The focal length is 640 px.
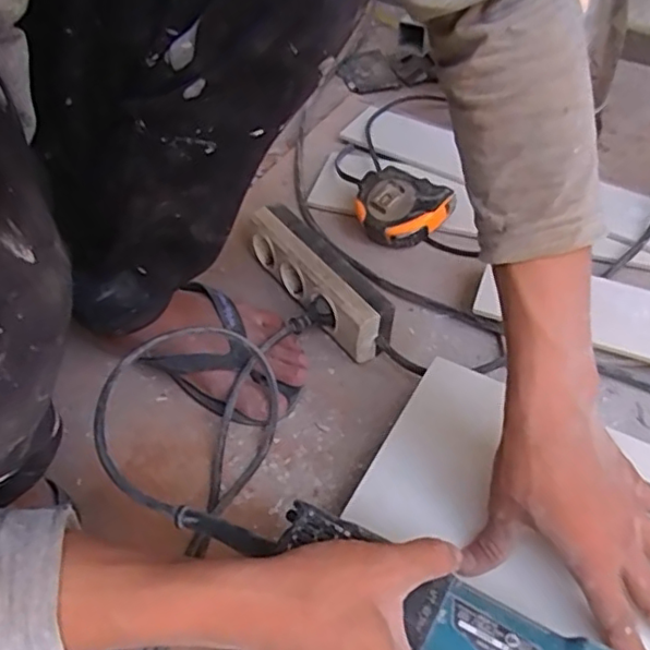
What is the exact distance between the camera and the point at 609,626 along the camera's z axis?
1.212 feet

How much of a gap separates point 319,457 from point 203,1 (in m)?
0.373

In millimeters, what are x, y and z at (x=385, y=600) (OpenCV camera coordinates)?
(31, 139, 323)

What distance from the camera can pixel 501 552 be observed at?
41.3cm

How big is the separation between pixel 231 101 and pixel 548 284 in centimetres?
18.7

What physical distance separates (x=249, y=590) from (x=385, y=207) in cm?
45.9

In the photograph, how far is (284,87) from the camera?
0.315 m

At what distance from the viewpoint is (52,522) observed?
13.10 inches

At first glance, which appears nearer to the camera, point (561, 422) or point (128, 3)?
point (128, 3)

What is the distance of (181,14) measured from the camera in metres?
0.268

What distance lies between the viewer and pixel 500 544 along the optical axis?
0.411m

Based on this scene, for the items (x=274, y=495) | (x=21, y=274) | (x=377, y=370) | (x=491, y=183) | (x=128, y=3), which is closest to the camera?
(x=21, y=274)

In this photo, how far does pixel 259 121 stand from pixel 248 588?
234mm

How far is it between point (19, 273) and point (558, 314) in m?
0.275

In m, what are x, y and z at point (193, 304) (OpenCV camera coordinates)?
(-0.120, -0.018, 0.585)

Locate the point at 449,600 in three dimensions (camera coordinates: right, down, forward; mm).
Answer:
(66, 146, 339)

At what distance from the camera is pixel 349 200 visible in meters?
0.751

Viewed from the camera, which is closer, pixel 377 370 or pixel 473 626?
pixel 473 626

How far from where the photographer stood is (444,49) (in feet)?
1.138

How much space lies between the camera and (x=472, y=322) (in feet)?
2.046

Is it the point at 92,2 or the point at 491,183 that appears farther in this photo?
the point at 491,183

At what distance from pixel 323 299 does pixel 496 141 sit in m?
0.289

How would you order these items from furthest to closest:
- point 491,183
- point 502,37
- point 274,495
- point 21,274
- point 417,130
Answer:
point 417,130
point 274,495
point 491,183
point 502,37
point 21,274
